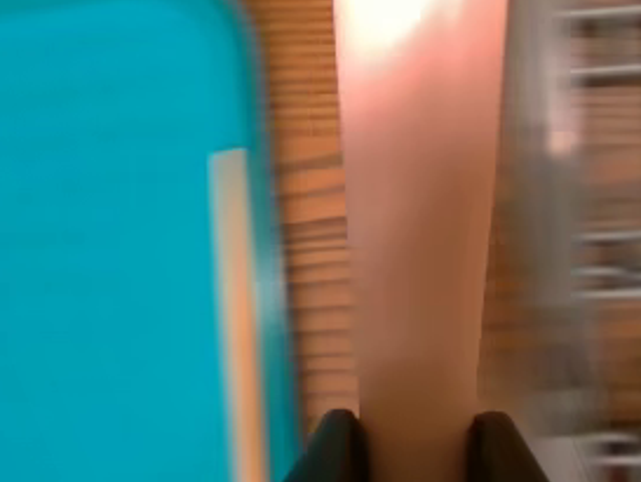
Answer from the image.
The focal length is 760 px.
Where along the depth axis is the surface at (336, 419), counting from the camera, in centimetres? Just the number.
9.1
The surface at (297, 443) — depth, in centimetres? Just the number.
27.7
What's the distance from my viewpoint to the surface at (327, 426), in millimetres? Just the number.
89
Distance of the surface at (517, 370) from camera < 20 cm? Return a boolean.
false
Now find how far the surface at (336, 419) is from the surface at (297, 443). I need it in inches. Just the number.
7.6
